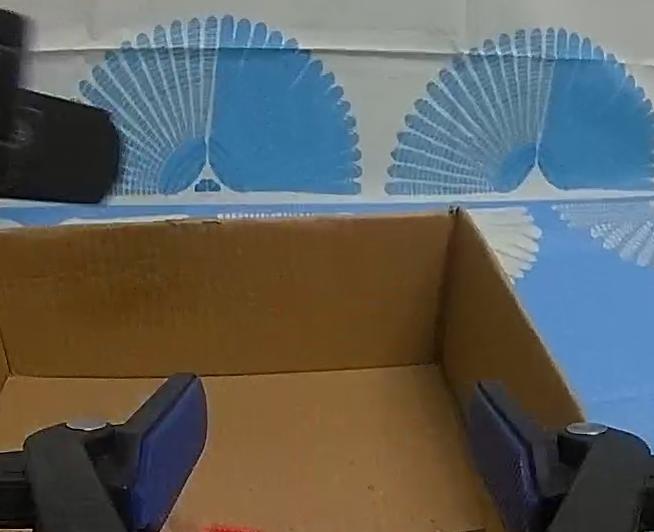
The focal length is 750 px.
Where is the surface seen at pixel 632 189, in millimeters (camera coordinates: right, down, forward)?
(300, -72, 689)

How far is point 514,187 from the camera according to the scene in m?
0.679

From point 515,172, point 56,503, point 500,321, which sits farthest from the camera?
point 515,172

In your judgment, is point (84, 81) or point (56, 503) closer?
point (56, 503)

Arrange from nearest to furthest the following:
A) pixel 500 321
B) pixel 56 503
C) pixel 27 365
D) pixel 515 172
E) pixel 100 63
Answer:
1. pixel 56 503
2. pixel 500 321
3. pixel 27 365
4. pixel 100 63
5. pixel 515 172

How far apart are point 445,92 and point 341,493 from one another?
402 mm

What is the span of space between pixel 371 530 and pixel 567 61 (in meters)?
0.480

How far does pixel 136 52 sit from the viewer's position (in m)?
0.600

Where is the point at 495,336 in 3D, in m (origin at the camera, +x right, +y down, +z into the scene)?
(0.078, 0.033, 0.343)

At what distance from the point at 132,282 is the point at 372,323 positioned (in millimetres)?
136

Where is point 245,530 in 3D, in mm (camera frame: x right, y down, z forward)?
(-38, 125, 335)

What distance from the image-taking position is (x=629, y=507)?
74 millimetres

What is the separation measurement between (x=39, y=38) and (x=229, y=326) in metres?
0.339

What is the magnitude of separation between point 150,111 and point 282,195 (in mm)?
137

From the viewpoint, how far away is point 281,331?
0.424 metres

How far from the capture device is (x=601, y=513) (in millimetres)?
74

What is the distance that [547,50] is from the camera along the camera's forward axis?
2.093ft

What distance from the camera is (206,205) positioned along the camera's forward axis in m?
0.642

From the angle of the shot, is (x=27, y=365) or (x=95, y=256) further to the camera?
(x=27, y=365)

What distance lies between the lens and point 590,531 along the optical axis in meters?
0.070

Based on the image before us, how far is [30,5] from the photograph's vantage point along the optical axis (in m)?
0.576

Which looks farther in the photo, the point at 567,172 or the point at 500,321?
the point at 567,172

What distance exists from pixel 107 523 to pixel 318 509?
0.948 ft
